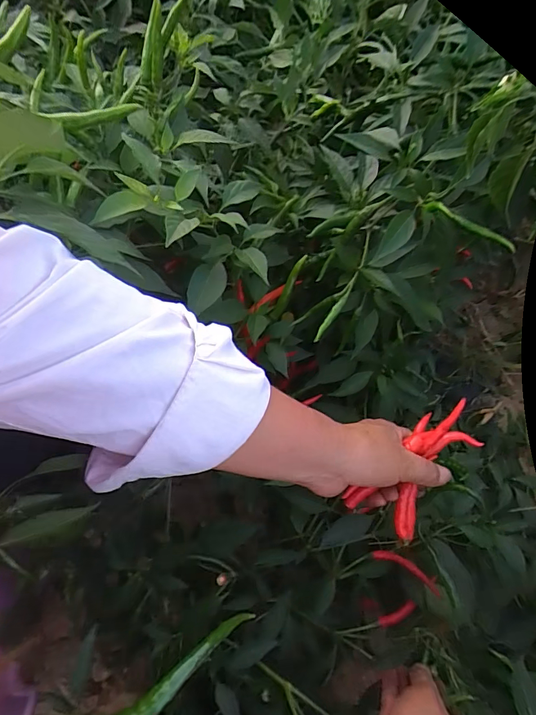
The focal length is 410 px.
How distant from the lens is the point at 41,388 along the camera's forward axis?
0.677ft

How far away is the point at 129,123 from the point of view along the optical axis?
0.349 metres

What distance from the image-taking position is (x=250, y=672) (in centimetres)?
40.7

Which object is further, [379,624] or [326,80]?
[326,80]

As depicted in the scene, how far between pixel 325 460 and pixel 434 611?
0.958ft

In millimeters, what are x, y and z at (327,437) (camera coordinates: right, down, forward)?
(42, 56, 292)

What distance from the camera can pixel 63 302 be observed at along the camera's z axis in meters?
0.201

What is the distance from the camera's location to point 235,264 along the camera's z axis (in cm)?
41.6

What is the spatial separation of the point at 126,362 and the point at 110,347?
12 millimetres

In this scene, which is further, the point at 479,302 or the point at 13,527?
the point at 479,302

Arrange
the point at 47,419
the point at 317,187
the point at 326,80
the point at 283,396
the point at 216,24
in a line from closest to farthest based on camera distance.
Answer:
the point at 47,419, the point at 283,396, the point at 317,187, the point at 326,80, the point at 216,24

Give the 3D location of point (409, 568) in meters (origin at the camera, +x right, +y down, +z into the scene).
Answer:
(0.159, 0.238, 0.466)

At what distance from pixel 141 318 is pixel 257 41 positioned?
58.6 centimetres

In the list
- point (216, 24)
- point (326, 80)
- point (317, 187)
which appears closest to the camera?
point (317, 187)

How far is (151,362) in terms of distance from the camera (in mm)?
225

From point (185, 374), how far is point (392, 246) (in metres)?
0.182

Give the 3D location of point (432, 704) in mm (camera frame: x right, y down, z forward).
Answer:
(124, 263, 314)

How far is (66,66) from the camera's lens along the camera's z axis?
0.380 metres

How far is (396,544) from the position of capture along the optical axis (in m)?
0.489

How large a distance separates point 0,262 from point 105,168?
0.203m

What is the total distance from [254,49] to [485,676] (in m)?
0.895

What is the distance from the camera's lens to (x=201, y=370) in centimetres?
23.7

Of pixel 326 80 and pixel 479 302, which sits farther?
pixel 479 302
